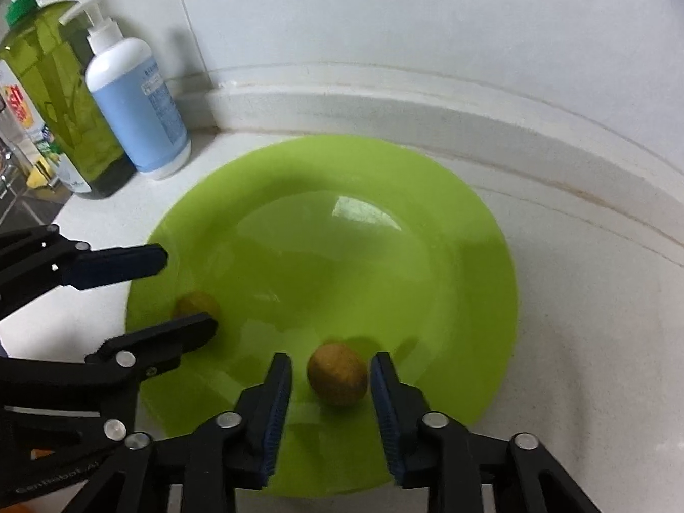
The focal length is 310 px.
measured depth of the round lime-green plate (centimetres): 18.3
the small brownish-yellow fruit at pixel (336,371) depth (from camera) (centimetres): 12.4
the small brownish-yellow fruit at pixel (336,371) real width (centimetres): 2.8
the round lime-green plate at pixel (355,241)–the small brownish-yellow fruit at pixel (336,371) distance (centimetres): 8.5
